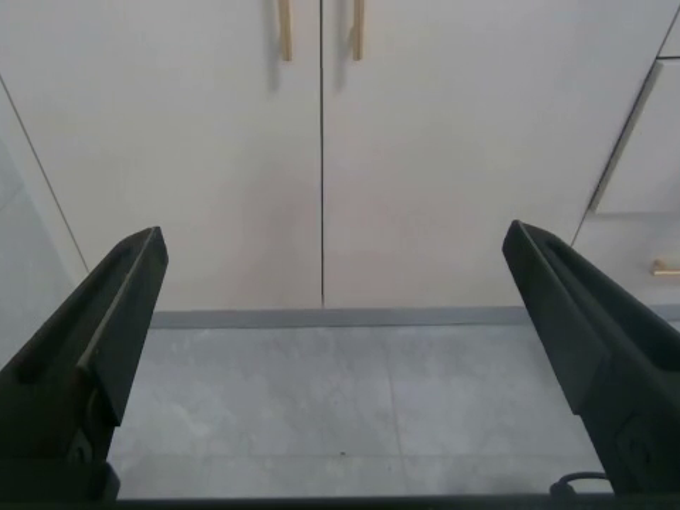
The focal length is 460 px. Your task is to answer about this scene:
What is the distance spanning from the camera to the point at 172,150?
61.0 centimetres

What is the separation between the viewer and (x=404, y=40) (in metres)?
0.54

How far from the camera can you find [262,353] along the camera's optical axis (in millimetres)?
893

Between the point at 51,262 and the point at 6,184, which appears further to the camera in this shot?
the point at 51,262

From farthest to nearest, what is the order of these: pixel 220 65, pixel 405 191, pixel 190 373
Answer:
pixel 190 373 → pixel 405 191 → pixel 220 65

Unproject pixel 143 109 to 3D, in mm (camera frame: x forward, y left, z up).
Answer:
(568, 252, 186)

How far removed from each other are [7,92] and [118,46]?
0.16m

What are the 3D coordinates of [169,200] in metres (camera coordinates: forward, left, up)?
(0.662, 0.255, 0.081)

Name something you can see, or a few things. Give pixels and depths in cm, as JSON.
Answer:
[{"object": "grey tiled floor", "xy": [319, 411], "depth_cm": 80.8}]

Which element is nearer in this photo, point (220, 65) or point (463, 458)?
point (220, 65)

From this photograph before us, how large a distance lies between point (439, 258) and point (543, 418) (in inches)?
13.34

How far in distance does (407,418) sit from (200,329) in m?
0.44

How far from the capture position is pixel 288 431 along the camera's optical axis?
777 millimetres

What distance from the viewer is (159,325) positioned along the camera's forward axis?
0.90m

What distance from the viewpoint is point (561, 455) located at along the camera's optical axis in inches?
30.50

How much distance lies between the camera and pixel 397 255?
0.77m

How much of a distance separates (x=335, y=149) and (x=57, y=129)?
0.37 m

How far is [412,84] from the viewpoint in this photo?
1.897 feet
